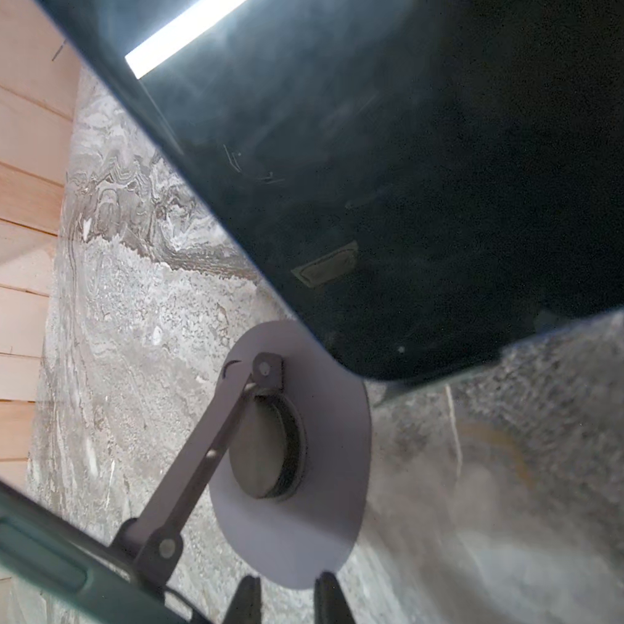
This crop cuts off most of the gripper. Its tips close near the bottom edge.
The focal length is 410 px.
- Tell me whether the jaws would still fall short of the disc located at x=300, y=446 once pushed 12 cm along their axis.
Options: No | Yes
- No
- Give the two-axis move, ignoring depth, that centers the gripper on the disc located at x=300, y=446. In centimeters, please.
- 0.6 cm to the right, 0.3 cm up
